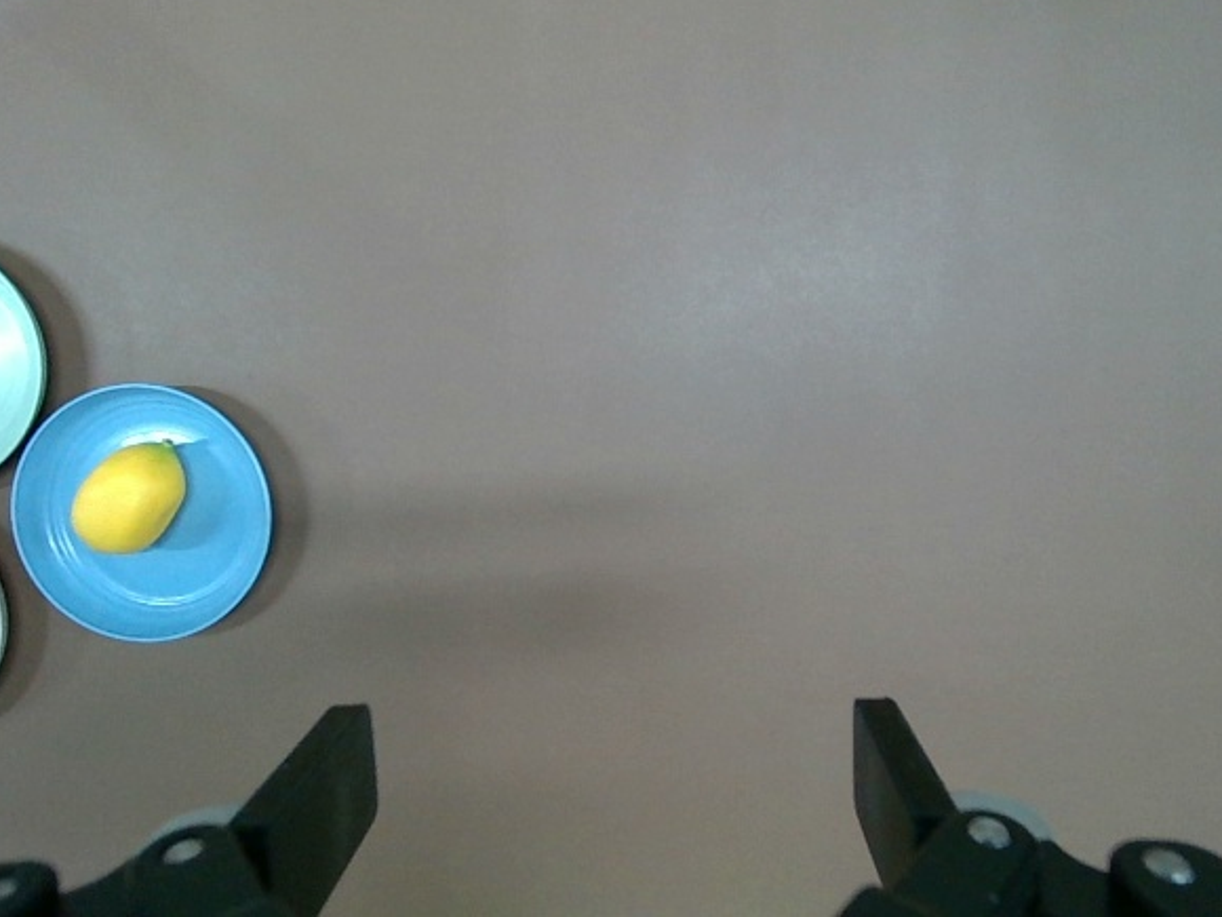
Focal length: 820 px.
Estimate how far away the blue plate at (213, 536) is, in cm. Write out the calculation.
True size ~ 19.4 cm
Edges: (11, 513), (272, 513)
Size in pixels = 272 - 11 = 261 px
Depth = focal length * true size / size in pixels = 820 * 19.4 / 261 = 61.0 cm
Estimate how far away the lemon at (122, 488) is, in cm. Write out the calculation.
True size ~ 6.3 cm
Edges: (99, 465), (165, 530)
Size in pixels = sqrt((165 - 99)**2 + (530 - 465)**2) = 93 px
Depth = focal length * true size / size in pixels = 820 * 6.3 / 93 = 55.5 cm
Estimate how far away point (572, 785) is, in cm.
64.3
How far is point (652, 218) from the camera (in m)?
0.611
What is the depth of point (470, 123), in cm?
60.8
